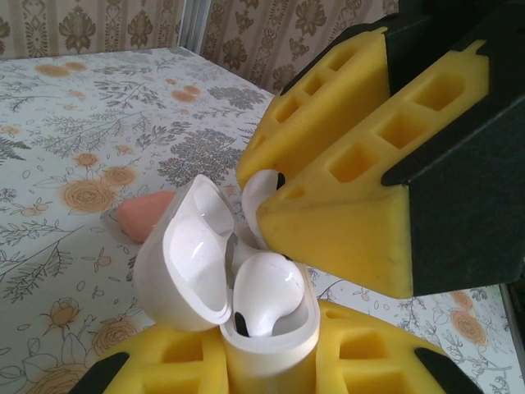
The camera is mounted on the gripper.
**I'd like the distance from the camera to the earbud located at column 268, row 287. Report lengths in inches.**
2.5

**Do you know how wide the earbud located at column 268, row 287 is in inches?**
0.6

**From this vantage point, how far off is the charging case in inches?**
2.4

**What is the distance between the charging case located at column 183, row 270 and the earbud located at column 268, row 287, measured point to point in inches?**
0.7

